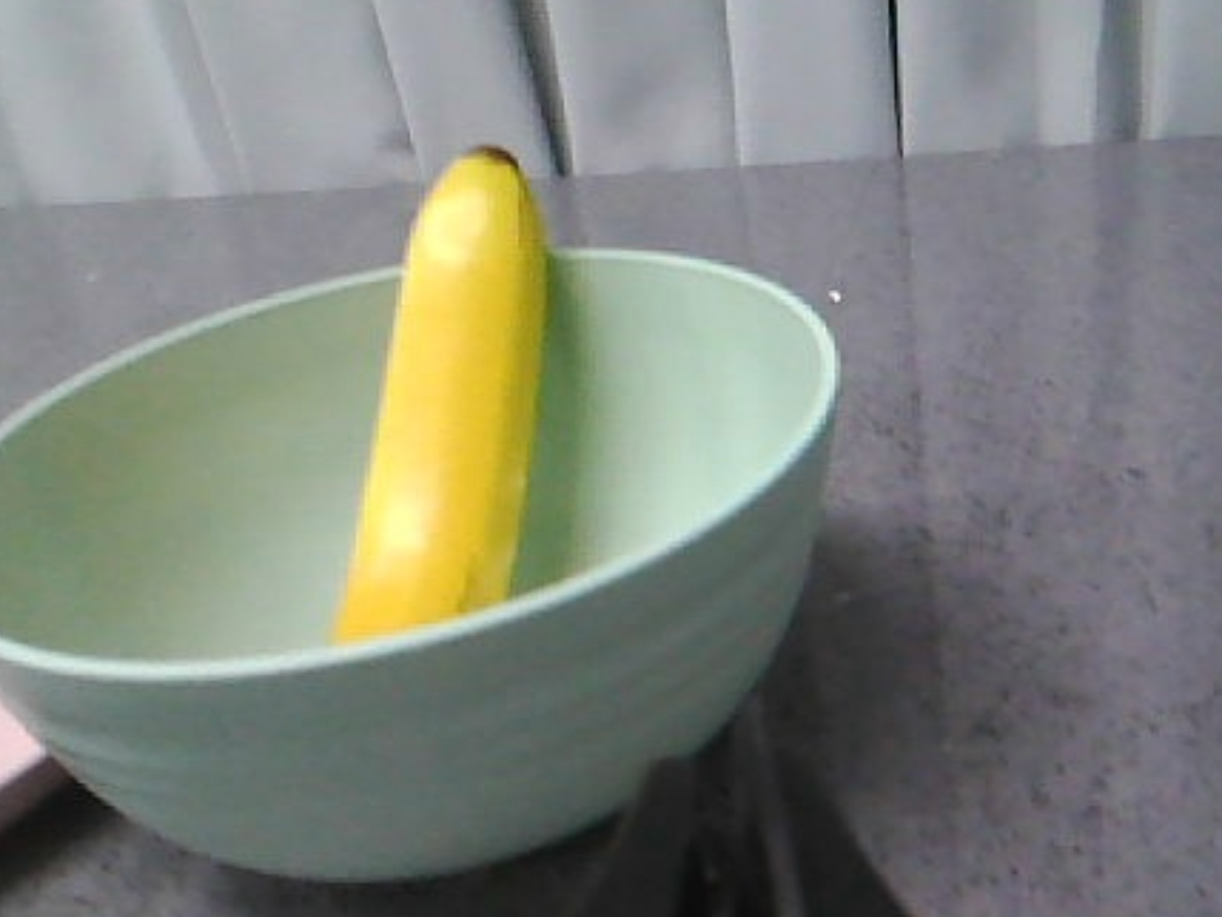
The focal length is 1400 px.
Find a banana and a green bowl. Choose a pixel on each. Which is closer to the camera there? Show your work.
Banana: at (451, 439), depth ≈ 34.7 cm
Green bowl: at (517, 710), depth ≈ 24.5 cm
Comparison: 24.5 < 34.7
Closer: green bowl
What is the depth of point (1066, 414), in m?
0.478
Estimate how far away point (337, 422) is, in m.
0.401
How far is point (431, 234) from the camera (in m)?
0.369
